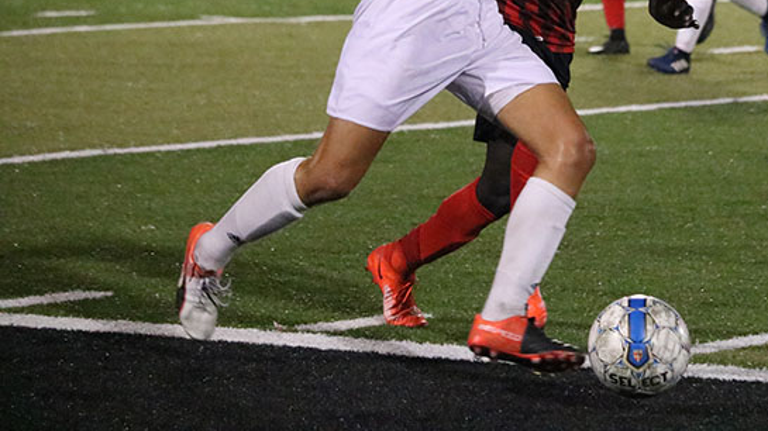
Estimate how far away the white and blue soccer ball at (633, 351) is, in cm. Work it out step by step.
Edges: (587, 344), (692, 344)
Actual span ≈ 27.7 cm
Apparent span = 692 - 587 = 105 px
Focal length ≈ 3950 px
Distance = focal length * actual span / apparent span = 3950 * 27.7 / 105 = 1042.0 cm
